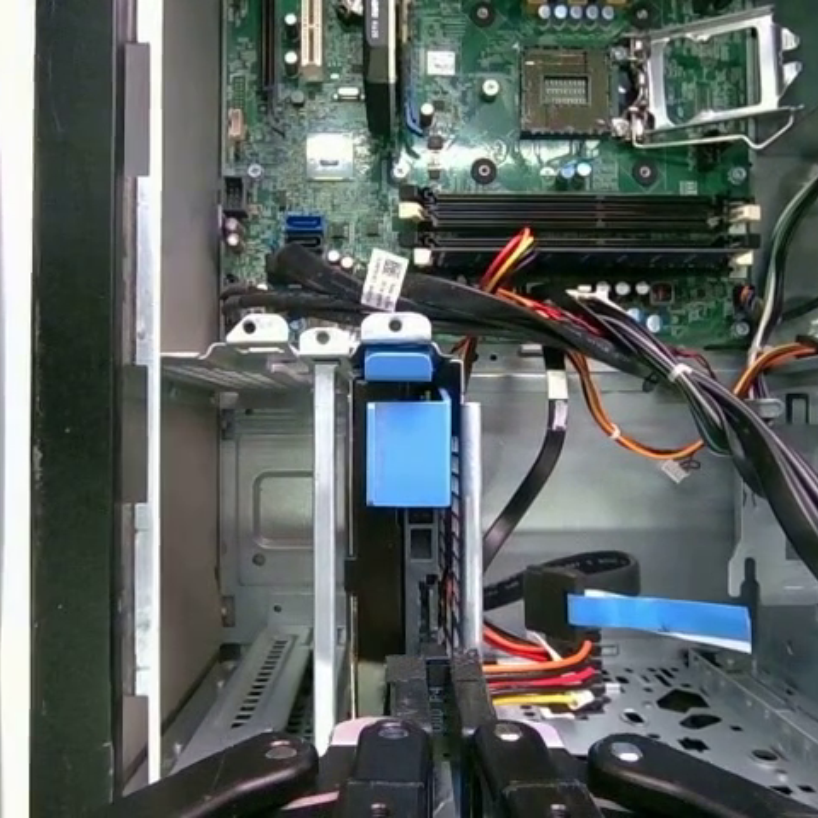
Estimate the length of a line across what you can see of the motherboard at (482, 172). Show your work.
True size ≈ 24.1 cm
Edge pixels: (225, 172), (748, 172)
Apparent size = 748 - 225 = 523 px
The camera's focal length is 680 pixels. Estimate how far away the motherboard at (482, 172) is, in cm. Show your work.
Depth = focal length × true size / apparent size = 680 × 24.1 / 523 = 31.3 cm
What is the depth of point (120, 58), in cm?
15.5
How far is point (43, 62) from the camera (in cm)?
15.1
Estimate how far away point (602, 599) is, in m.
0.14
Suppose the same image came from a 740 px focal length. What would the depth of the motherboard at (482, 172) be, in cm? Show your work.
Depth = focal length × true size / apparent size = 740 × 24.1 / 523 = 34.1 cm
